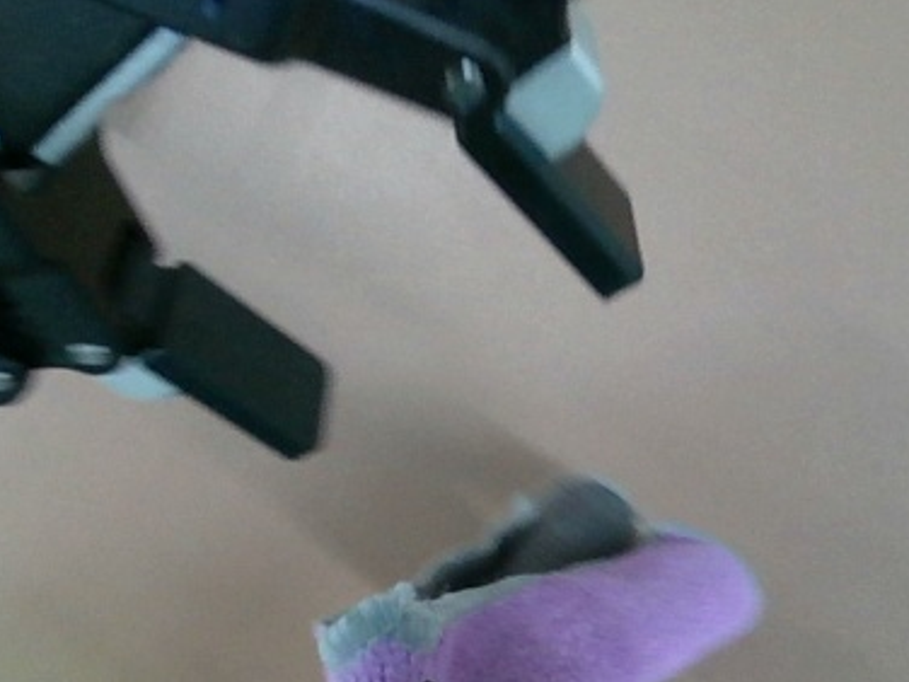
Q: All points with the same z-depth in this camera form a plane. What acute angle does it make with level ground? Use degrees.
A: 21
